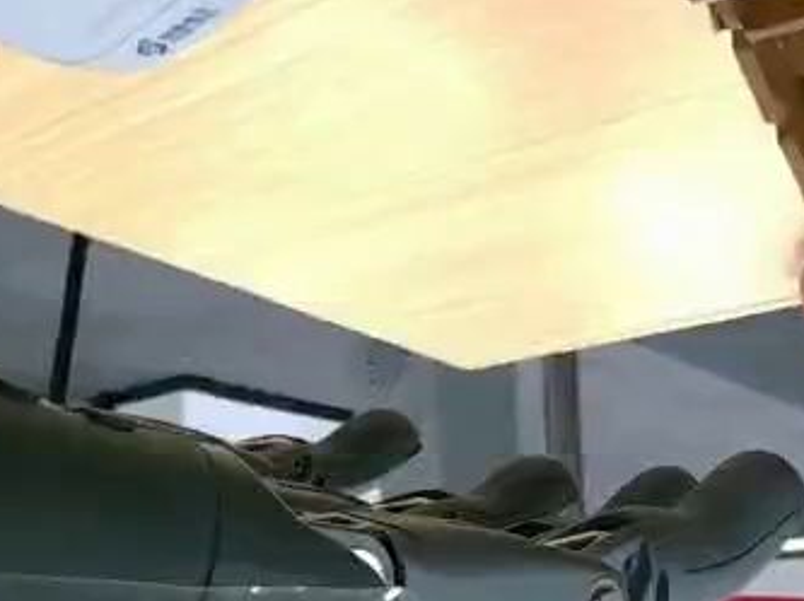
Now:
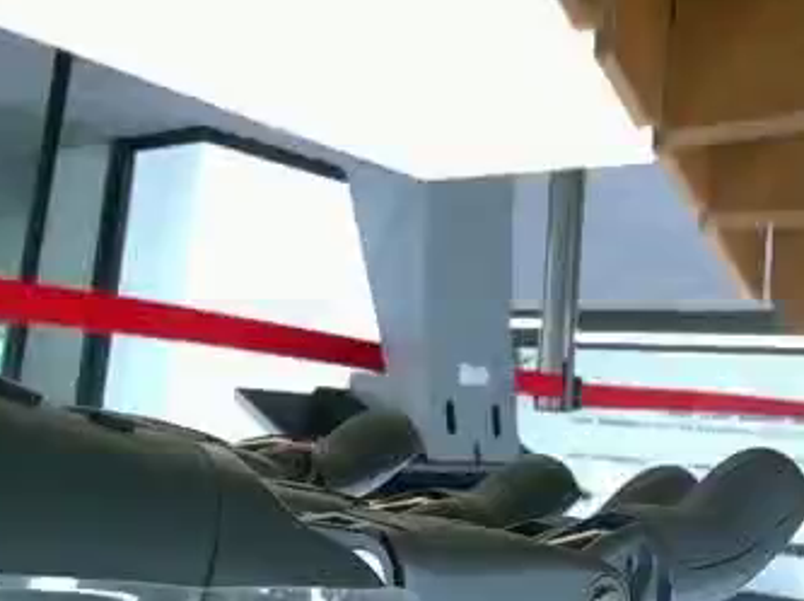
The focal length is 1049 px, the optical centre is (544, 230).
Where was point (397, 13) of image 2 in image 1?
[472, 189]
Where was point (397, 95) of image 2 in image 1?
[454, 273]
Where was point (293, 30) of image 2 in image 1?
[372, 215]
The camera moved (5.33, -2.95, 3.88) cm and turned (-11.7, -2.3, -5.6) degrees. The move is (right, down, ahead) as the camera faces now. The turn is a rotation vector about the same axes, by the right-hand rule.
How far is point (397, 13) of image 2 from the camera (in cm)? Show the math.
In image 1: (472, 189)
Lens distortion: small
Corrected for the turn = (472, 189) rotated by (11.7, 2.3, 5.6) degrees = (528, -35)
Shift in x = 528 - 397 = 131 px
Pixels from centre = 528 - 544 = -16 px
Depth = (focal length * move right - pixels from centre * move ahead) / shift = (1049 * 5.33 - (-16) * 3.88) / 131 = (5591.17 - (-62.08)) / 131 = 5653.25 / 131 = 43.2 cm
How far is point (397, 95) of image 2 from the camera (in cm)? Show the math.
In image 1: (454, 273)
Lens distortion: small
Corrected for the turn = (454, 273) rotated by (11.7, 2.3, 5.6) degrees = (502, 51)
Shift in x = 502 - 397 = 105 px
Pixels from centre = 502 - 544 = -42 px
Depth = (focal length * move right - pixels from centre * move ahead) / shift = (1049 * 5.33 - (-42) * 3.88) / 105 = (5591.17 - (-162.96)) / 105 = 5754.13 / 105 = 54.8 cm
